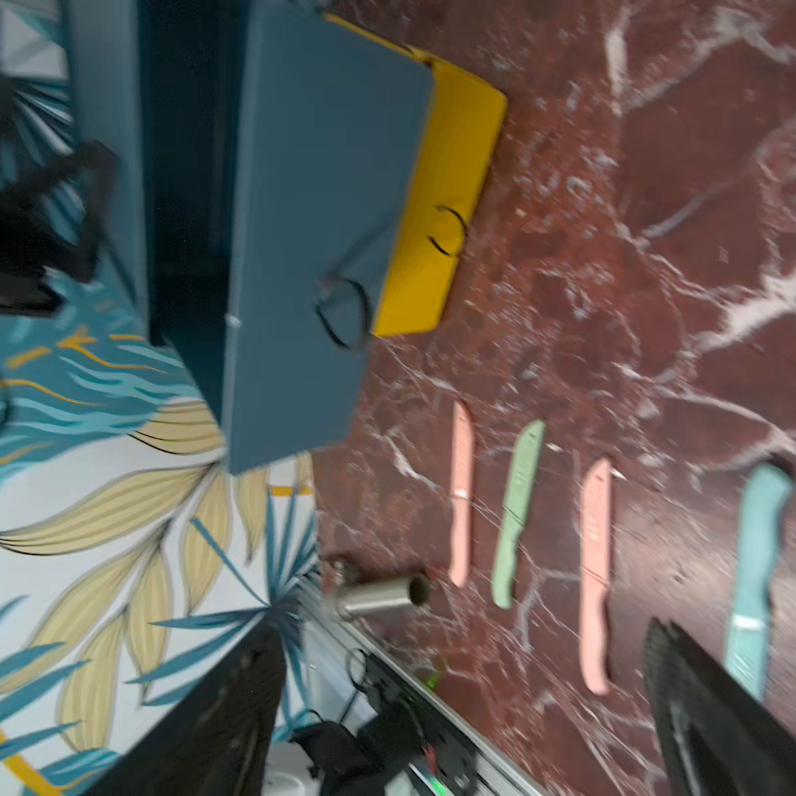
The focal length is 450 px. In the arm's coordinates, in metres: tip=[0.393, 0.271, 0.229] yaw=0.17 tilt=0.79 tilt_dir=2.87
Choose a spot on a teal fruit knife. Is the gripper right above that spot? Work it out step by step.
Teal fruit knife: at (767, 490)
Going straight down, the gripper lands at: (725, 438)
Offset right in the picture ≈ 0.024 m
Offset up in the picture ≈ -0.021 m
Picture right, in the arm's axes = (cos(yaw), sin(yaw)) = (cos(0.17), sin(0.17)) = (0.986, 0.169)
Picture up, in the arm's axes = (-sin(yaw), cos(yaw)) = (-0.169, 0.986)
Move = offset right × picture right + offset up × picture up = 0.024 × (0.986, 0.169) + (-0.021) × (-0.169, 0.986) = (0.027, -0.017) m
New position = tip + move = (0.393, 0.271) + (0.027, -0.017) = (0.420, 0.254) m
Length of the move = √(0.027² + (-0.017)²) = 0.032 m
Lined up (within 0.02 m)? 0.032 ≥ 0.02, so no
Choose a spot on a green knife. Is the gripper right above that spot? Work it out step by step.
Green knife: at (529, 443)
Going straight down, the gripper lands at: (725, 438)
Offset right in the picture ≈ -0.136 m
Offset up in the picture ≈ -0.028 m
Picture right, in the arm's axes = (cos(yaw), sin(yaw)) = (cos(0.17), sin(0.17)) = (0.986, 0.169)
Picture up, in the arm's axes = (-sin(yaw), cos(yaw)) = (-0.169, 0.986)
Move = offset right × picture right + offset up × picture up = -0.136 × (0.986, 0.169) + (-0.028) × (-0.169, 0.986) = (-0.129, -0.051) m
New position = tip + move = (0.393, 0.271) + (-0.129, -0.051) = (0.264, 0.220) m
Length of the move = √((-0.129)² + (-0.051)²) = 0.139 m
Lined up (within 0.02 m)? 0.139 ≥ 0.02, so no
